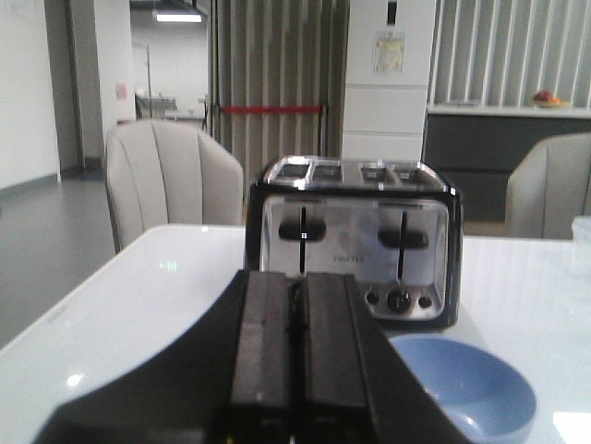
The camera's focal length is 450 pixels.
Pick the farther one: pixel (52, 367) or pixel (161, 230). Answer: Pixel (161, 230)
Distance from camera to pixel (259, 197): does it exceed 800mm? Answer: Nope
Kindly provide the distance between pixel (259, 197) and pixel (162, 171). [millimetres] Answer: 1164mm
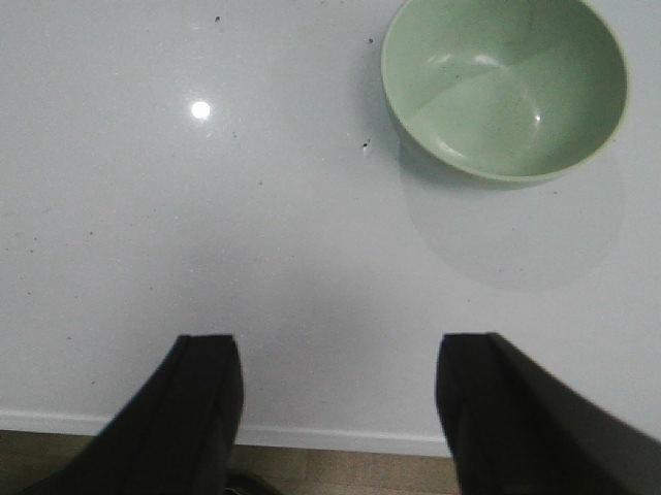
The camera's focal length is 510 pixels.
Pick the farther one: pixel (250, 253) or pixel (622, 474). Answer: Pixel (250, 253)
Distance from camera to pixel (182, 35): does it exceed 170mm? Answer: Yep
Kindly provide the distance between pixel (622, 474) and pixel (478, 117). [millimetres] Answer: 291mm
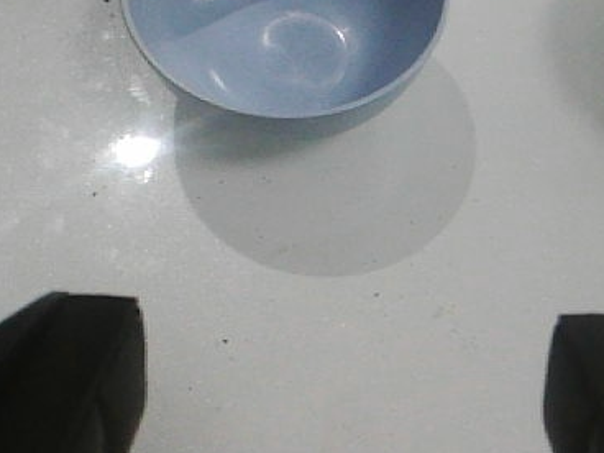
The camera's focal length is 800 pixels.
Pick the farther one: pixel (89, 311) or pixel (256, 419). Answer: Pixel (256, 419)
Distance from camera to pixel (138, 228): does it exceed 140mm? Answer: Yep
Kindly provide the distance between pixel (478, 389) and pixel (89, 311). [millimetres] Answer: 235mm
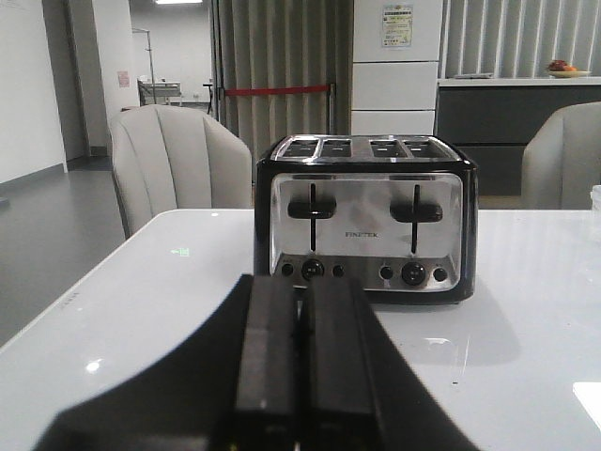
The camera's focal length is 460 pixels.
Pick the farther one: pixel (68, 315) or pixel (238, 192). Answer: Pixel (238, 192)
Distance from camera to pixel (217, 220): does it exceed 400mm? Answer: Yep
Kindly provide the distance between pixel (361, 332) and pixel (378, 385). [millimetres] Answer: 16mm
